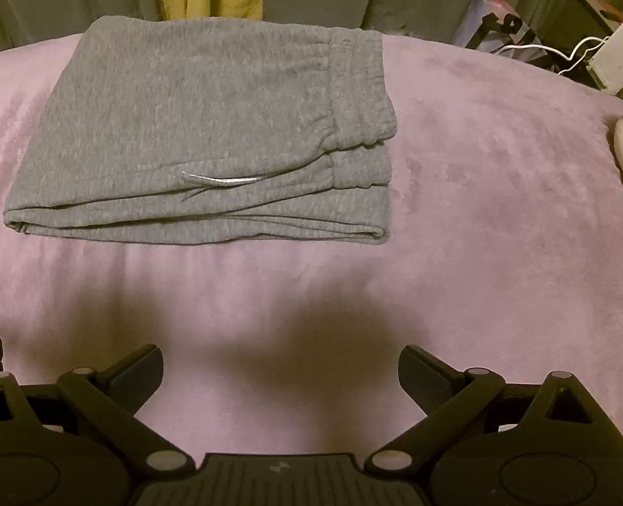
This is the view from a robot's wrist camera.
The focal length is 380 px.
[request] Which one is closer up, point (417, 412) or point (485, 395)?
[reply] Point (485, 395).
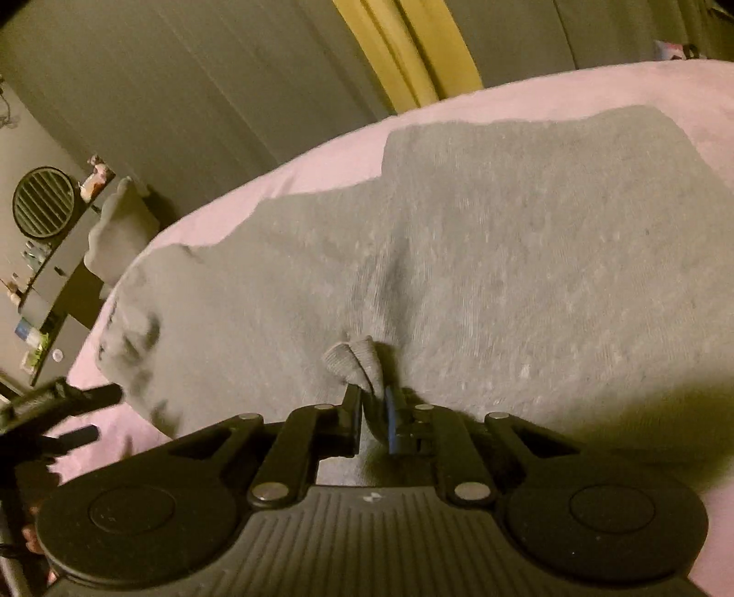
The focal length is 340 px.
[request] Which one is closer up, point (488, 265) or point (559, 580)?
[reply] Point (559, 580).
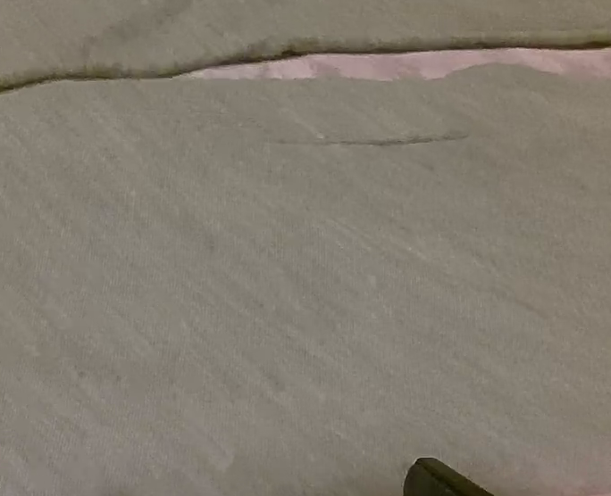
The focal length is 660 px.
[request] Which one is closer up, point (459, 85) or point (138, 377)?
[reply] Point (138, 377).
